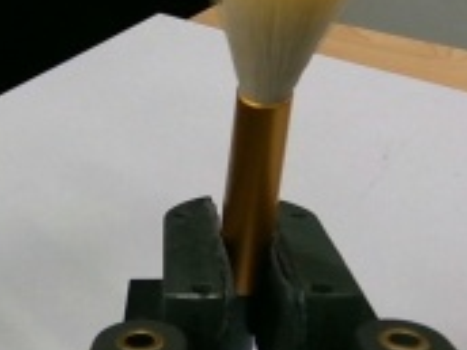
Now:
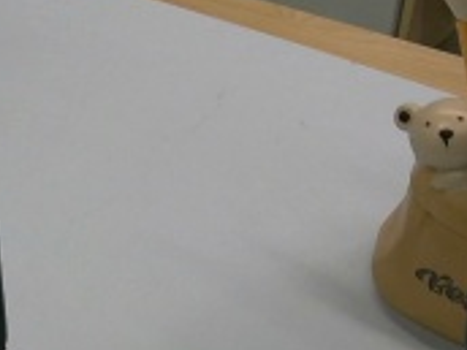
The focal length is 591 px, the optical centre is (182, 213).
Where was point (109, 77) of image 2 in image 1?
hidden
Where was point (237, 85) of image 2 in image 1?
[403, 142]
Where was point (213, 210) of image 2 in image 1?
[395, 288]
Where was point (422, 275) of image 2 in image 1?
out of view
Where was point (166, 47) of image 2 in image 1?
[321, 103]
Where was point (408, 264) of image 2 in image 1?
out of view
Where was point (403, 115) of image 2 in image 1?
out of view
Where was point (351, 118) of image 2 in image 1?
out of view
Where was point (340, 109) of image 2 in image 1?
out of view
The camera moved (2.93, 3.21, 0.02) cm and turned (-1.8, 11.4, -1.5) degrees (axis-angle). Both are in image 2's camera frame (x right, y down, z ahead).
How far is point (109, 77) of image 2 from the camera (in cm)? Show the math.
Same point in image 1: hidden, so can't triangulate
Estimated depth: about 42.6 cm
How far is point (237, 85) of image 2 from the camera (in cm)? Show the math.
Same point in image 1: (403, 142)
Lens distortion: small
Corrected for the turn = (403, 142) rotated by (1.8, -11.4, 1.5) degrees = (279, 131)
Shift in y = 131 - 85 = 46 px
Pixels from centre = 131 - 213 = -82 px
Depth = (focal length * move down - pixels from centre * move ahead) / shift = (591 * 3.21 - (-82) * 0.02) / 46 = (1897.11 - (-1.64)) / 46 = 1898.75 / 46 = 41.3 cm
